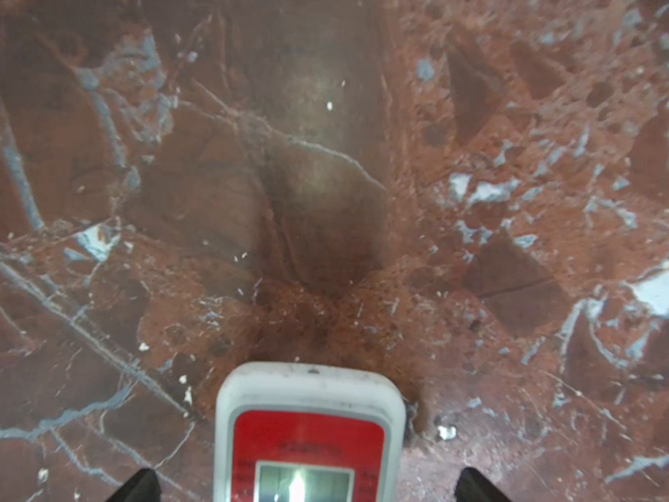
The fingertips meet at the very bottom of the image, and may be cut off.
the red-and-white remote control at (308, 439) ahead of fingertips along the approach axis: 0.2 in.
